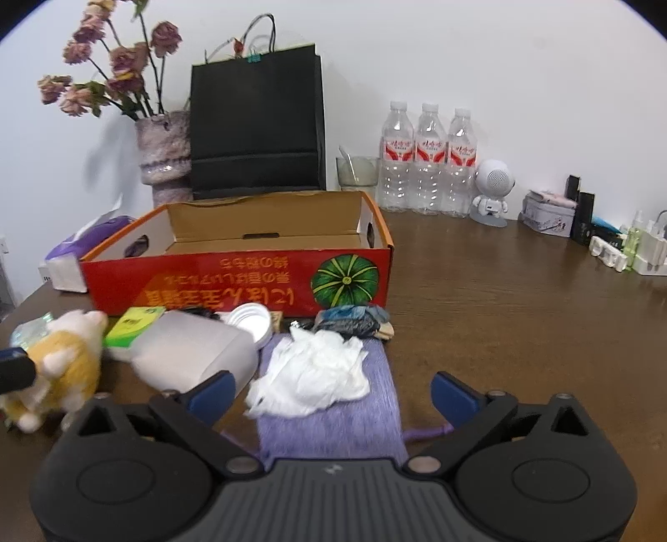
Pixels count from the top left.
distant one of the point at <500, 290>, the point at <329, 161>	The point at <329, 161>.
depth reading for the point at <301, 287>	272 mm.
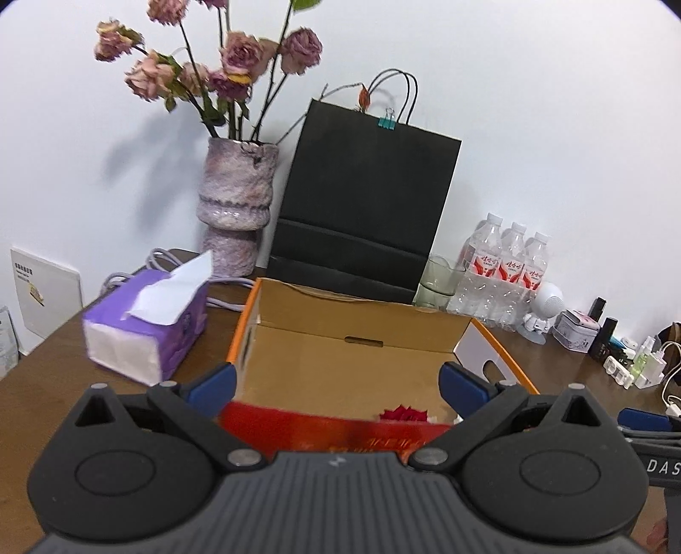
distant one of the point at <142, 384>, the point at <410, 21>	The point at <410, 21>.
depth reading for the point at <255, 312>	390 mm.
